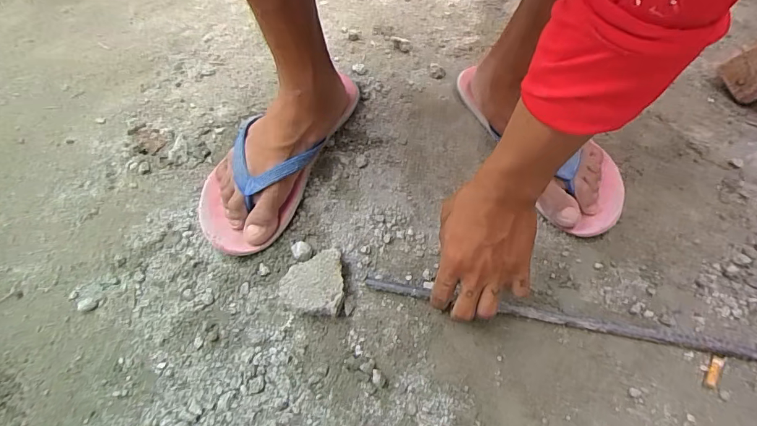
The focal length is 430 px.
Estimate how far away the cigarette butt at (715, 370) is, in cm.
38.9
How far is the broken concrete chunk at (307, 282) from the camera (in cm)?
42.9
